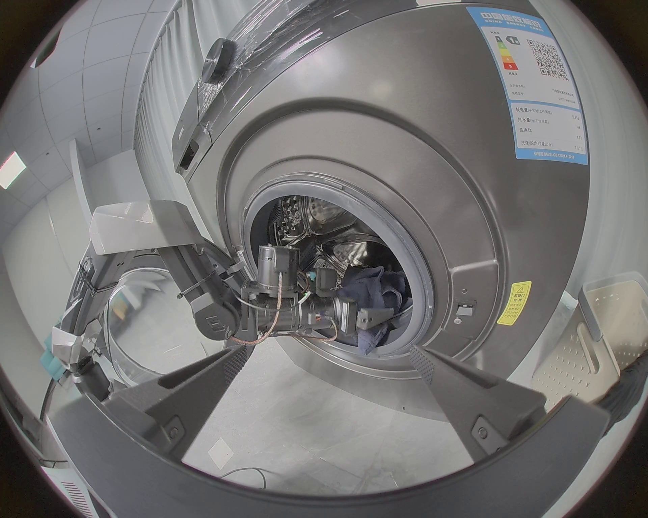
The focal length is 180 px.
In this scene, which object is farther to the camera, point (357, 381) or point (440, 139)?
point (357, 381)

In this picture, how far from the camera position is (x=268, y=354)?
2.406ft

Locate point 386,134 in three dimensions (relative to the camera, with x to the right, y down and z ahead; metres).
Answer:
(0.045, -0.091, 0.107)

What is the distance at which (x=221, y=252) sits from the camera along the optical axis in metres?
0.334

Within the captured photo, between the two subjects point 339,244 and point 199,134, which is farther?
point 339,244

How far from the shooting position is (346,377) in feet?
1.323

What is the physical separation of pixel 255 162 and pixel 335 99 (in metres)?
0.128

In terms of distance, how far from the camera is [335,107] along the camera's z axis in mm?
112

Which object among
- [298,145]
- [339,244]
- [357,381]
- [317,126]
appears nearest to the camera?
[317,126]

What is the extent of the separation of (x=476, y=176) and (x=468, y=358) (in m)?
0.213

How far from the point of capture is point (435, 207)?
11.9 centimetres

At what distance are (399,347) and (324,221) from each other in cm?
44.3

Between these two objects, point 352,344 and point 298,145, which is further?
point 352,344

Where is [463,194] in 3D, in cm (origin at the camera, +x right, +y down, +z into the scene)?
(9.8, -4.5, 9.9)

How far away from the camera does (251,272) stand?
36.0cm

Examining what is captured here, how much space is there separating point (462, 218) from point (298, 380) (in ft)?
2.344

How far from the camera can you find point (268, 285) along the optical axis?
20.8cm

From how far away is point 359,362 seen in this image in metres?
0.323

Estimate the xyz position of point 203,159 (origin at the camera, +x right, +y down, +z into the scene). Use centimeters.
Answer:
(-20.1, -16.5, 23.1)

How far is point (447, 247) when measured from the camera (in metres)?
0.130

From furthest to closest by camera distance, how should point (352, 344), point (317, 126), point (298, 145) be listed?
point (352, 344), point (298, 145), point (317, 126)

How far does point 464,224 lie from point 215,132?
0.992ft

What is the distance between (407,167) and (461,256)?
8.6 centimetres
